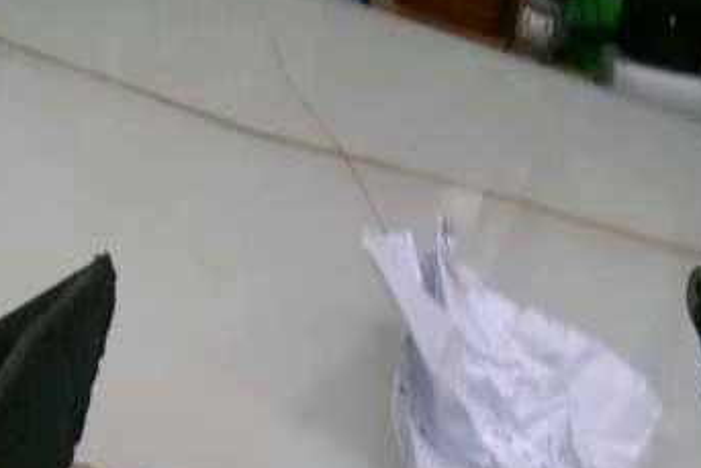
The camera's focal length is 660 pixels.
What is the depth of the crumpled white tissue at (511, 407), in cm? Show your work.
Real size ~ 11.5 cm
Opposite edges: (399, 427), (648, 383)
Apparent size = sqrt((648 - 399)**2 + (427 - 383)**2) = 253 px
Distance = focal length * real size / apparent size = 660 * 11.5 / 253 = 30.0 cm
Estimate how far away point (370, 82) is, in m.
0.611
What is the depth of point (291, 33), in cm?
68.3
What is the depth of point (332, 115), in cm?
55.5
